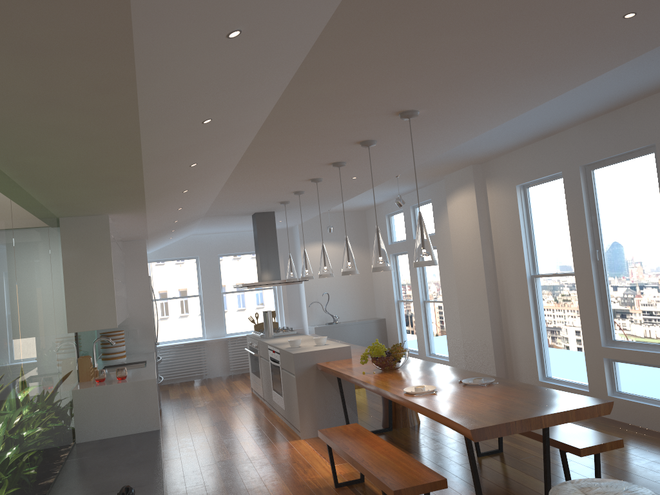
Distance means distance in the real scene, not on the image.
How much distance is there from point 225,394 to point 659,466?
5.84 meters

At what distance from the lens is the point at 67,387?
461 centimetres

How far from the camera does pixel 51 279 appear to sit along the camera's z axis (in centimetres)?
431

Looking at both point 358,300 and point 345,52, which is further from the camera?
point 358,300

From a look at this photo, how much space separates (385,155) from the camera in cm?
489

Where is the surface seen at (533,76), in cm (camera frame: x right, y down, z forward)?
(113, -95, 318)

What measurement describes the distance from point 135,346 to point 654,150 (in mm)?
6108

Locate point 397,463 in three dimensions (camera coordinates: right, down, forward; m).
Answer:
(0.40, 1.29, 3.41)

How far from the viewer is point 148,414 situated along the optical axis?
4.93m

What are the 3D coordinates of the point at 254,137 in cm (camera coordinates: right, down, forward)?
(-51, -75, 389)

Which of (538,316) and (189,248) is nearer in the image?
(538,316)

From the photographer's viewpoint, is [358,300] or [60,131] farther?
[358,300]

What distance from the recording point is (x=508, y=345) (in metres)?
6.62

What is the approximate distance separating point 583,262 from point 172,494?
4116 millimetres

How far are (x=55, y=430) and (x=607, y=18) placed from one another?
410cm

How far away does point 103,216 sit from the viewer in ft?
16.3

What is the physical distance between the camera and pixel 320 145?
14.1 feet

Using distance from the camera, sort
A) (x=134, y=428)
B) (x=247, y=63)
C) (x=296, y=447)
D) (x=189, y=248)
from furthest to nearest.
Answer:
(x=189, y=248)
(x=296, y=447)
(x=134, y=428)
(x=247, y=63)

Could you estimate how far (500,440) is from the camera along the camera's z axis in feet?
15.0

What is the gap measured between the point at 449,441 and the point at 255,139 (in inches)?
122

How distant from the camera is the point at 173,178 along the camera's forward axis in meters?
4.05

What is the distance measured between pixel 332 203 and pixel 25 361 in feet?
16.2

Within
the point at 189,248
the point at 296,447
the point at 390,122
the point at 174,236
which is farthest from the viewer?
the point at 189,248
